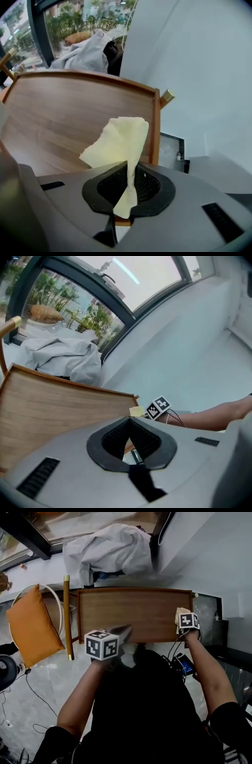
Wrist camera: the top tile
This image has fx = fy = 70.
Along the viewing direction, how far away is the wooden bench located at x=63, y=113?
Approx. 13 centimeters
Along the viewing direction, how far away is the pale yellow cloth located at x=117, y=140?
Approx. 12 centimeters
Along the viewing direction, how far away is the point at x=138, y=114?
Approx. 15 centimeters
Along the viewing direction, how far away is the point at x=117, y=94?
Approx. 16 centimeters
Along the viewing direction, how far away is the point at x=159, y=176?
Approx. 6 centimeters
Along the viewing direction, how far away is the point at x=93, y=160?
Approx. 12 centimeters
